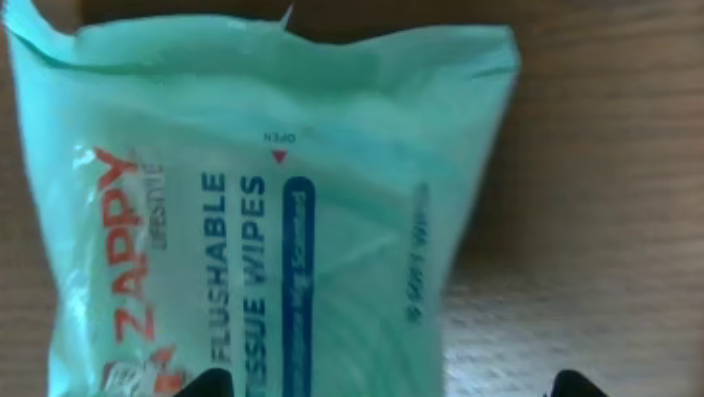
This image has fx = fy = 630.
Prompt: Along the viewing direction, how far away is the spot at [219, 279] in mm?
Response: 107

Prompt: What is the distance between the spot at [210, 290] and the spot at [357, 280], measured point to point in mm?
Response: 25

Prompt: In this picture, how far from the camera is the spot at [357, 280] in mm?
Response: 108

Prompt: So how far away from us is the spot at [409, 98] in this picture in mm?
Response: 112

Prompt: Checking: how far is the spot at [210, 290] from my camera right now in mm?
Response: 107

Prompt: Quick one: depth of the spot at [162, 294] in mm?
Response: 107

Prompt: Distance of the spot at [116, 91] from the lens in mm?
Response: 109

